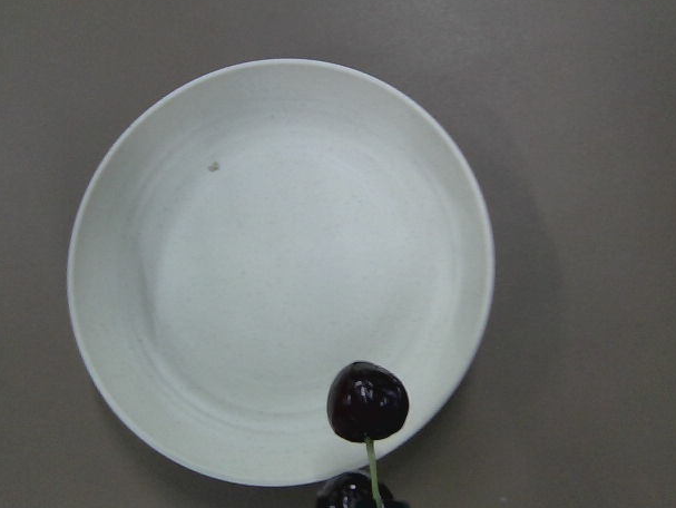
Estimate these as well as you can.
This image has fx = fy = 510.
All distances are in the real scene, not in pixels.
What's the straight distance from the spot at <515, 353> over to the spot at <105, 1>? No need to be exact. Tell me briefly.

Around 0.30 m, point to point.

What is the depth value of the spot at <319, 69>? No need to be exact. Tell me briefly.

About 0.25 m from the camera.

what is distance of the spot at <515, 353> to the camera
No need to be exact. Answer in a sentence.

It's roughly 0.25 m from the lens.

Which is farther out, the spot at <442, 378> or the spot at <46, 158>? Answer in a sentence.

The spot at <46, 158> is farther.

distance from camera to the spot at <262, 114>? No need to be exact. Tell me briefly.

0.27 m from the camera.

